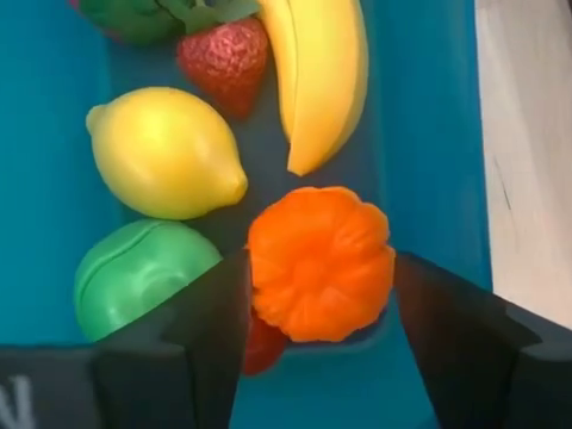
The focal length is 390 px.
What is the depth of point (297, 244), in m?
0.122
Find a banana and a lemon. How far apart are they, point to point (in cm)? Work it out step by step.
Banana: pixel (325, 72), depth ≈ 12.5 cm
Lemon: pixel (166, 153), depth ≈ 11.7 cm
Offset in the image plane ≈ 5.7 cm
Depth offset = 12.5 - 11.7 = 0.8 cm
Distance = √(offset in the image plane² + depth offset²) = √(5.7² + 0.8²) = 5.8 cm
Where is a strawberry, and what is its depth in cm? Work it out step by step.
Pixel: (225, 60)
Edges: (215, 26), (244, 117)
Apparent size = √((244 - 215)² + (117 - 26)²) = 96 px
Real size ≈ 3.3 cm
Depth = focal length · real size / apparent size = 390 · 3.3 / 96 = 13.4 cm
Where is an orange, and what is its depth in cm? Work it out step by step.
Pixel: (319, 240)
Edges: (317, 188), (324, 341)
Apparent size = √((324 - 317)² + (341 - 188)²) = 153 px
Real size ≈ 5.0 cm
Depth = focal length · real size / apparent size = 390 · 5.0 / 153 = 12.7 cm
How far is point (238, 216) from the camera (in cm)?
15.6
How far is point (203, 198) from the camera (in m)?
0.124
